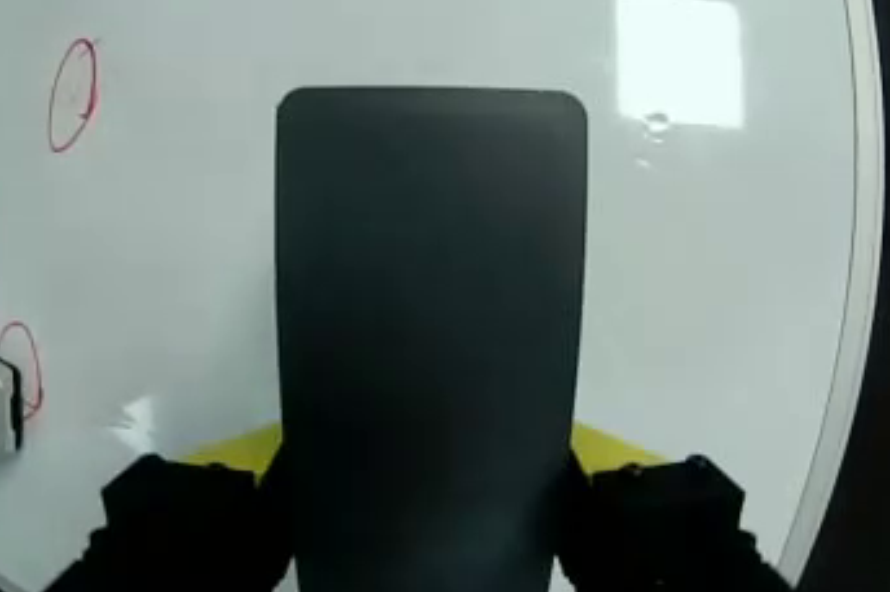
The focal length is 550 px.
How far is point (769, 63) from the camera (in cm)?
17.0
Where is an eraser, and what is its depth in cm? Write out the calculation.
Pixel: (428, 355)
Opposite edges: (281, 374), (576, 376)
Apparent span = √((576 - 281)² + (376 - 374)²) = 295 px
Actual span ≈ 4.9 cm
Depth = focal length · actual span / apparent span = 550 · 4.9 / 295 = 9.1 cm
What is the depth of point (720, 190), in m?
0.17
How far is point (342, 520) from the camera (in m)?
0.09
